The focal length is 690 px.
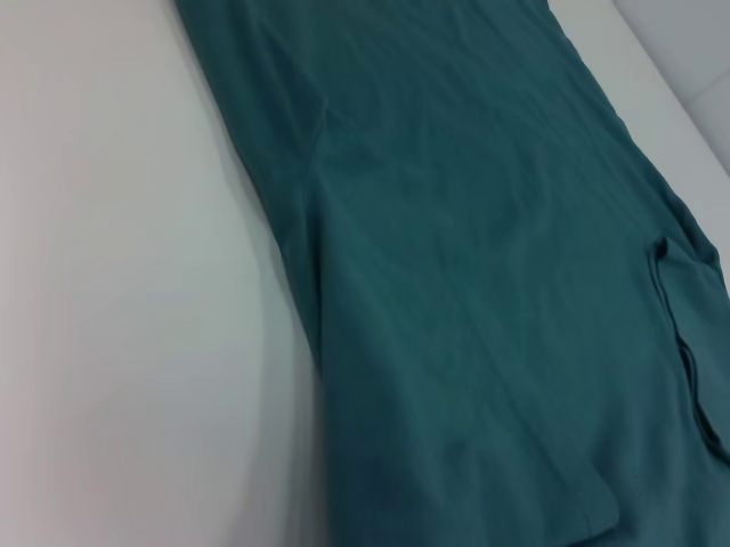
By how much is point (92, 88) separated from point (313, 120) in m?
0.10

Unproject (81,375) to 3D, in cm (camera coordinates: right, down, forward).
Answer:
(-7.5, 2.7, 19.1)

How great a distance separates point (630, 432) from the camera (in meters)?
0.35

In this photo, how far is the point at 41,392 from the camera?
0.596ft

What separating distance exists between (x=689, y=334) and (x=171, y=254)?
0.38 meters

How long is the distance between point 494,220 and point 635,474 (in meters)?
0.15

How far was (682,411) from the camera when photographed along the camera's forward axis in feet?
1.33

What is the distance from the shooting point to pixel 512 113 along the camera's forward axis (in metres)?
0.51

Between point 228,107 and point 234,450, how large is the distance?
0.500 feet

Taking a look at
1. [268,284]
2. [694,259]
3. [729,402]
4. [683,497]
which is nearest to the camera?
[268,284]

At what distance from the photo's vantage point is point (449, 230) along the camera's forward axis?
351mm

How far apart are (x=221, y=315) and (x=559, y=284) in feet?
0.76

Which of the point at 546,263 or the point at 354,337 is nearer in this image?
the point at 354,337

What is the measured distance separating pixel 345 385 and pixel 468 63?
0.35 m

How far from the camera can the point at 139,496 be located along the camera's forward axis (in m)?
0.18

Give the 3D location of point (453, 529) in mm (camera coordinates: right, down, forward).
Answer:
(30, 79, 218)

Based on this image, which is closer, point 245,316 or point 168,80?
point 245,316

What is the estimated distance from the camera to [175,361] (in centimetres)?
21.2

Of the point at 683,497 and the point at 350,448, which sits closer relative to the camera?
the point at 350,448

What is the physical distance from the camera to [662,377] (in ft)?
1.36

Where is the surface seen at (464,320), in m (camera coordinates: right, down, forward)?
(0.048, 0.019, 0.313)

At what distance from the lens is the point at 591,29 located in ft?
2.87

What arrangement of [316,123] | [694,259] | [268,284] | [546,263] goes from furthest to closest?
[694,259], [546,263], [316,123], [268,284]
